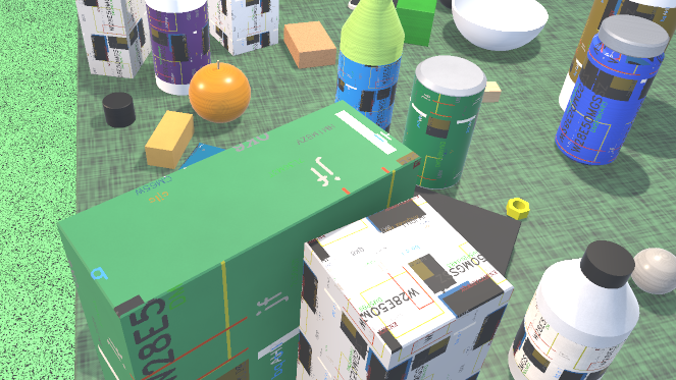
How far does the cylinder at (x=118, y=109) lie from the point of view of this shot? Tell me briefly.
Roughly 65.8 cm from the viewpoint.

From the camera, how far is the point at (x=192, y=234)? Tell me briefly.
Estimated at 29.0 cm.

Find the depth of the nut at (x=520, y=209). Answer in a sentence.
That's 62.8 cm.

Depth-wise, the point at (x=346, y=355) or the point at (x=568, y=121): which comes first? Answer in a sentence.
The point at (x=346, y=355) sits closer.

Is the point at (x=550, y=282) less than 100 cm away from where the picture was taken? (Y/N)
Y

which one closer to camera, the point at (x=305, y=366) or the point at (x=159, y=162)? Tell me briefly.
Looks like the point at (x=305, y=366).

